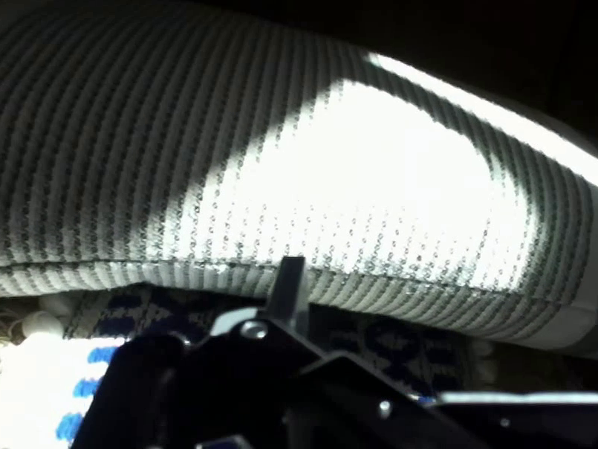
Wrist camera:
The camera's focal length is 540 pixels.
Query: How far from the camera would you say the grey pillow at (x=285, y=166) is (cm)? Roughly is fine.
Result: 25 cm
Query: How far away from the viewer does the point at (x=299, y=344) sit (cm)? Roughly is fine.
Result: 11 cm
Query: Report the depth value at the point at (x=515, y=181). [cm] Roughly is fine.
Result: 27 cm
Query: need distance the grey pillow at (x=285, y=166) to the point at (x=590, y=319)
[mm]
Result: 176 mm
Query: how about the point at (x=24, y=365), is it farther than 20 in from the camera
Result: No
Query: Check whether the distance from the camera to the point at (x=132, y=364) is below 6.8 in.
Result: Yes
